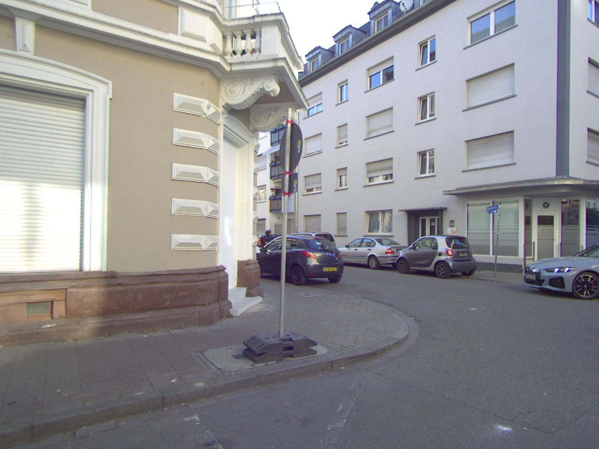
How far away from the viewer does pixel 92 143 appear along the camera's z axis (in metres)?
5.35

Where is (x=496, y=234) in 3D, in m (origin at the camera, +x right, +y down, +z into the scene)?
(8.37, 0.41, 16.13)

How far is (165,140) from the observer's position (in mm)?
5929

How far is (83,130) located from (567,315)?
8794mm

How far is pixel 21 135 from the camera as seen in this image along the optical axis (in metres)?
5.11

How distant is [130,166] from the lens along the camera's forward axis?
560 cm

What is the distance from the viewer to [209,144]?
6.33 meters

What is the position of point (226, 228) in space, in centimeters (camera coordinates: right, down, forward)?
(-153, 9, 784)

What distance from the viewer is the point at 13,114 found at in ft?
16.7

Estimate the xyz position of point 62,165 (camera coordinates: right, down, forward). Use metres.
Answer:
(-3.41, -0.82, 5.39)

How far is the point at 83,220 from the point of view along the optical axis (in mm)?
5357

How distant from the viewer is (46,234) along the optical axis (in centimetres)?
528

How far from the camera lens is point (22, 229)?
5.12 metres

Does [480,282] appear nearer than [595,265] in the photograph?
No

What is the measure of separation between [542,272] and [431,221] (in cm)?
948

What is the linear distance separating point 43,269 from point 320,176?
72.0 feet

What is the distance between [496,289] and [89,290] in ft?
31.5

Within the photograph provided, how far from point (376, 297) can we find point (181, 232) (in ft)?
17.0

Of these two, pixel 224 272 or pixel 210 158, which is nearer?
pixel 210 158

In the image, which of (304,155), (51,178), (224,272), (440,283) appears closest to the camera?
(51,178)

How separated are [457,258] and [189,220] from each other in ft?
35.7

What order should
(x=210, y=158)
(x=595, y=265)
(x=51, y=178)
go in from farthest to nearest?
1. (x=595, y=265)
2. (x=210, y=158)
3. (x=51, y=178)

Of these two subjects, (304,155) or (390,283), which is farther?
(304,155)
